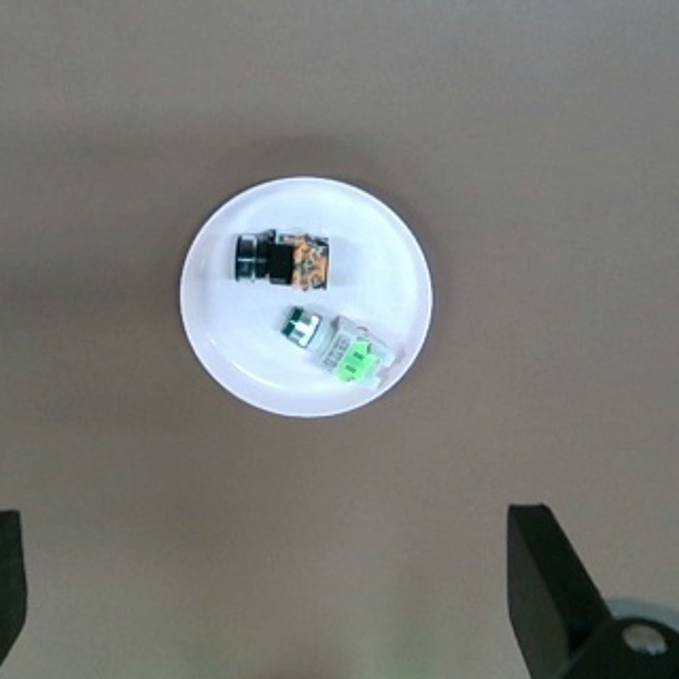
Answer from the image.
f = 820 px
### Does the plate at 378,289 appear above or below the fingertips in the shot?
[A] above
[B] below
[A] above

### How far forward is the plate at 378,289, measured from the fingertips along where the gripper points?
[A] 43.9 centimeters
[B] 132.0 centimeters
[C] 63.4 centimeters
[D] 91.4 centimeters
[A] 43.9 centimeters

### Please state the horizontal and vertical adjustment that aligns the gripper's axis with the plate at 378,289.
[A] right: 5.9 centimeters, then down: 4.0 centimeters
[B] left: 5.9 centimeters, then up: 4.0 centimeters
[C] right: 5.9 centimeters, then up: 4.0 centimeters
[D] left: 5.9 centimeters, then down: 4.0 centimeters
[A] right: 5.9 centimeters, then down: 4.0 centimeters

